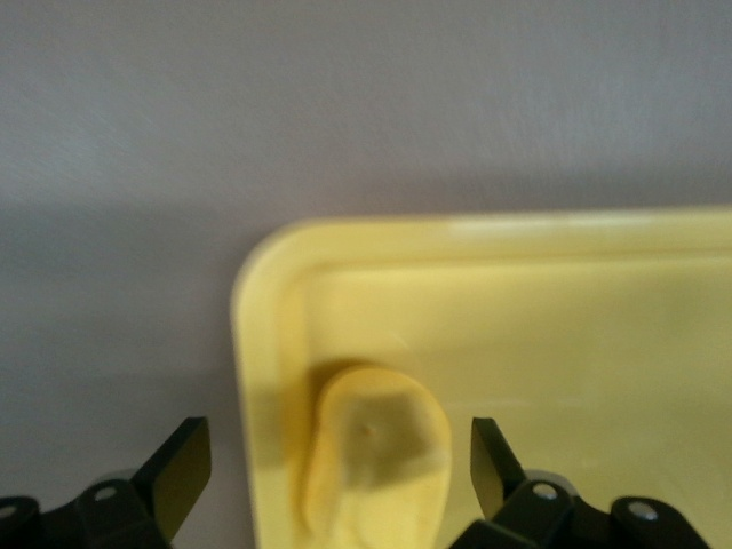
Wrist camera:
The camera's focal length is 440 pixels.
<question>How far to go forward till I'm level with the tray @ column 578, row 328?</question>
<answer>1.7 in in the pointing direction.</answer>
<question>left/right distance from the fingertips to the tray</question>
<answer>It comes to 4.2 in right.</answer>
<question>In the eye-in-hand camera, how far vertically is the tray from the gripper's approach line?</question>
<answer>Nudge it 1.4 in up.</answer>
